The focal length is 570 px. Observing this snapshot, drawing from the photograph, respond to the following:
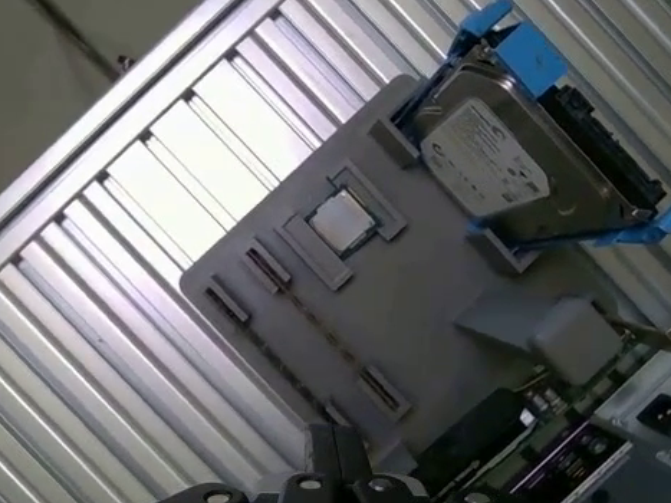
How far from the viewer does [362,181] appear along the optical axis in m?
0.36

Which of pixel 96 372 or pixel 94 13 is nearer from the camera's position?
pixel 96 372

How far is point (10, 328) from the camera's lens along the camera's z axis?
360 mm

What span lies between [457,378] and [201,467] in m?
0.18

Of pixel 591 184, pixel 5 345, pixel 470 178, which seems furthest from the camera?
pixel 5 345

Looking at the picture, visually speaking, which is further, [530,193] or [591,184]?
[530,193]

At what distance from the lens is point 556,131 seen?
236 millimetres

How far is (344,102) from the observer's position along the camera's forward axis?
0.38 meters

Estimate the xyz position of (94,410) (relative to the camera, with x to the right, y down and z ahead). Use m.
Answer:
(-0.161, 0.106, 0.363)

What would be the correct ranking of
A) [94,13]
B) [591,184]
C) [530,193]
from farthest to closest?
1. [94,13]
2. [530,193]
3. [591,184]

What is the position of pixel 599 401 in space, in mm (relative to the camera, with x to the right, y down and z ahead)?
(179, 102, 394)

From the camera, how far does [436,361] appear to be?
0.38 meters

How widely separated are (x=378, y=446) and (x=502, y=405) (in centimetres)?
8.8

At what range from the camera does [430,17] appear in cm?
38.8

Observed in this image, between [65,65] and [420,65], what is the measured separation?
0.99 meters

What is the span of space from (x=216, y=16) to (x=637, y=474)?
37.1 cm

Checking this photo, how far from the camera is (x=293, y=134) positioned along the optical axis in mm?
377

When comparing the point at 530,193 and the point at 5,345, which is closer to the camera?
the point at 530,193

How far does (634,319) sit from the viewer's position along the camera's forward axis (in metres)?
0.40

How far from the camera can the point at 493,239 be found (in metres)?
0.34

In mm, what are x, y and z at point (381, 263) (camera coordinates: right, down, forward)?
(29, 8, 374)

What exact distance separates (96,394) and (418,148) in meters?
0.26

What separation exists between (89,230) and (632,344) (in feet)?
1.08
